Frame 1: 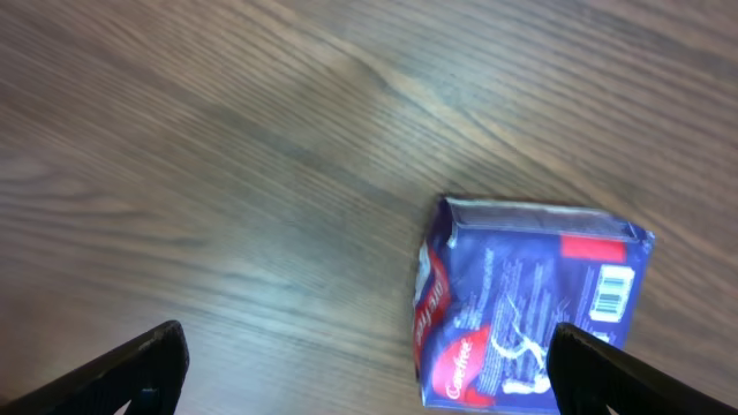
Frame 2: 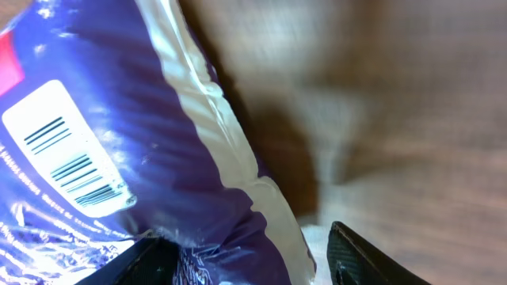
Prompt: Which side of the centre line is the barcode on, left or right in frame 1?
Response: right

